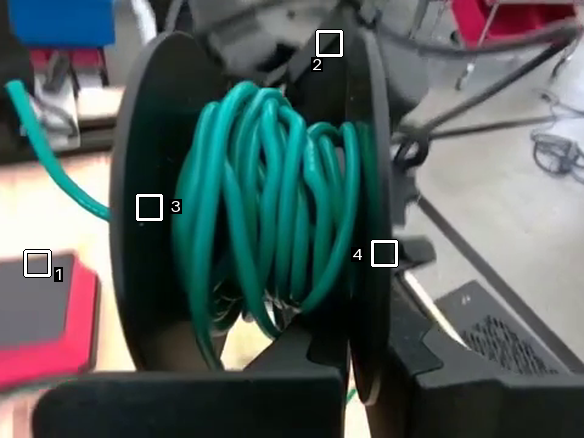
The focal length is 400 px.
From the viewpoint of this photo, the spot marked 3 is 0.085 m away.
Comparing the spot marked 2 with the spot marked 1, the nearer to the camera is the spot marked 2.
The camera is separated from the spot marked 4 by 0.069 m.
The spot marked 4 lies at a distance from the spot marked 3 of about 0.050 m.
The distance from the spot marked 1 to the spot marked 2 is 0.313 m.
